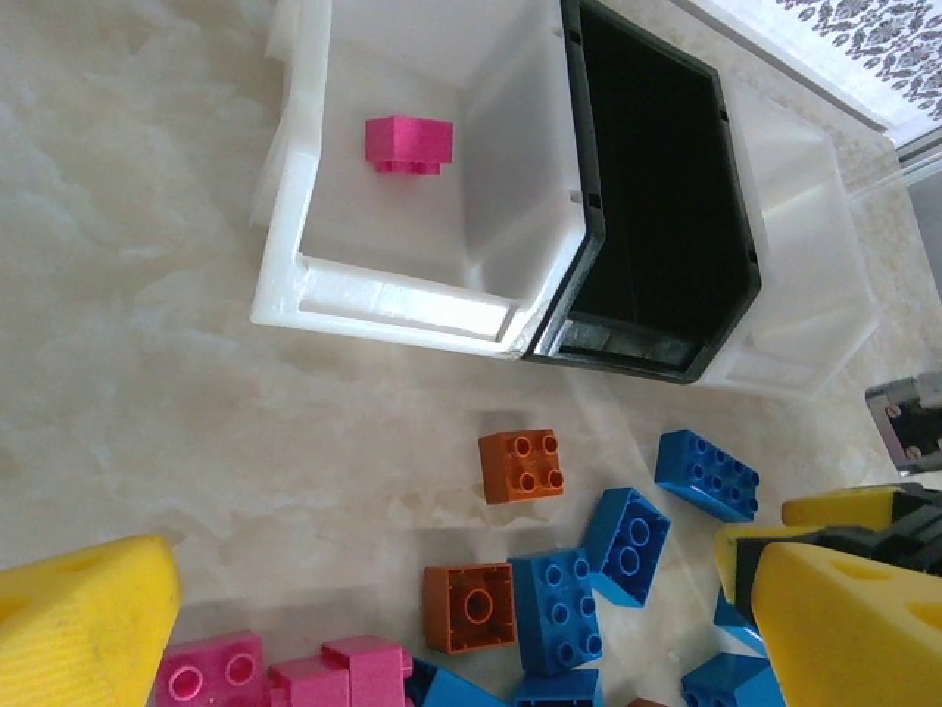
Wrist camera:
Operator: Which half of the frame is the worse place to drop a tool that must not touch the part of the translucent bin near <808, 221>, right or left?
Robot: right
Operator: Which half of the photo would a careless crop have to discard to lose the part of the white bin near <318, 280>, left or right?
Robot: left
